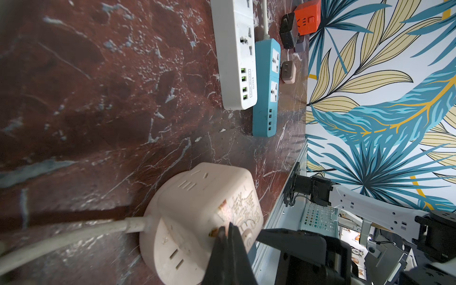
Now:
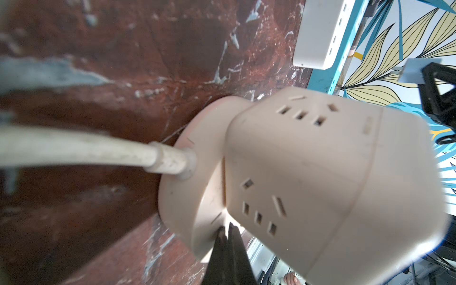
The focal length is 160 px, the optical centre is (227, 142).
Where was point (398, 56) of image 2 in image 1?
[344, 71]
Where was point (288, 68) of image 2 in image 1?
[221, 113]
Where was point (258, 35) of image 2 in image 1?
[179, 105]
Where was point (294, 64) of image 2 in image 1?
[226, 109]
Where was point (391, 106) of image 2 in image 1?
[353, 110]
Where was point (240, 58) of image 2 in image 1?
[167, 122]
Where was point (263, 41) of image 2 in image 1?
[185, 107]
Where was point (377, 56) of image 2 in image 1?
[328, 74]
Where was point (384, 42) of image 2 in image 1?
[329, 62]
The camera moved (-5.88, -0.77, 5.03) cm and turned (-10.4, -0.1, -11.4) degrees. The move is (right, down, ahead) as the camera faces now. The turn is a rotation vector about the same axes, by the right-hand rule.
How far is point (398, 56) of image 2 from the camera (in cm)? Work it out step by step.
In image 1: (344, 71)
Lens distortion: small, but non-square pixels can throw off triangulation
Depth by eye: about 55.8 cm
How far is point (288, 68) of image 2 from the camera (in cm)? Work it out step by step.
In image 1: (221, 113)
Lens distortion: small, but non-square pixels can throw off triangulation
Depth by eye: about 16.3 cm
